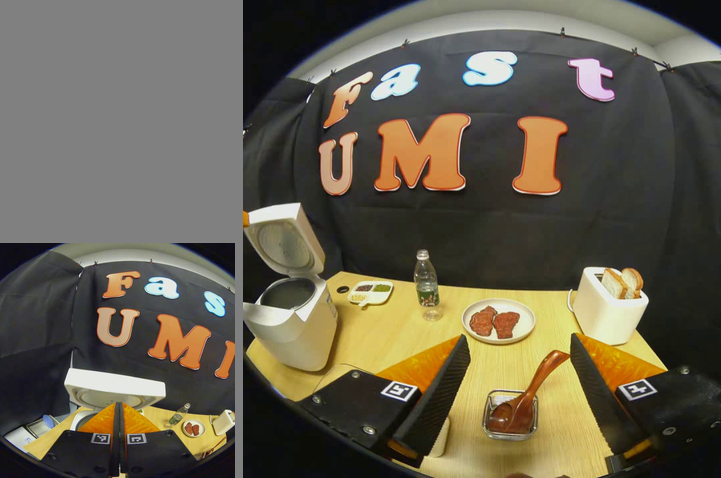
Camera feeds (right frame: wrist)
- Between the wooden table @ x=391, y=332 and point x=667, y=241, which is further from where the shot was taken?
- Point x=667, y=241
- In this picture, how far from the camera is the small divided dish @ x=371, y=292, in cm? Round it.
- 66 cm
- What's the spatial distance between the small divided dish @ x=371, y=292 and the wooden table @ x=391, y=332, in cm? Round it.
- 24 cm
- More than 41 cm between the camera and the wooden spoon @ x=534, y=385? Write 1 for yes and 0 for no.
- 0
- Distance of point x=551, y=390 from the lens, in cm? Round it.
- 29 cm
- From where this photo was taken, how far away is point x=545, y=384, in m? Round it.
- 0.30 m
